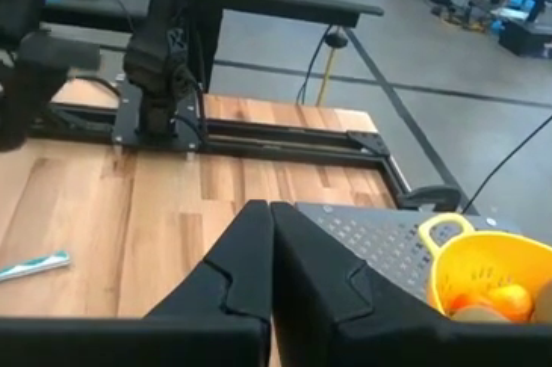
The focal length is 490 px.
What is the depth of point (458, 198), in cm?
72.4
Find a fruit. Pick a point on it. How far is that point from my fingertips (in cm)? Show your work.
Where the fingertips would meet: at (275, 219), depth ≈ 10.9 cm
Fruit: at (510, 298), depth ≈ 34.9 cm
Forward = object depth − fingertip depth = 34.9 − 10.9 = 24.0 cm
Right of the fingertips ≈ 19.2 cm
Down from the fingertips ≈ 9.8 cm
Distance = √(forward² + right² + down²) = √(24.0² + 19.2² + 9.8²) = 32.3 cm
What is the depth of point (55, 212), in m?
0.608
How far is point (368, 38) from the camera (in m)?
3.758
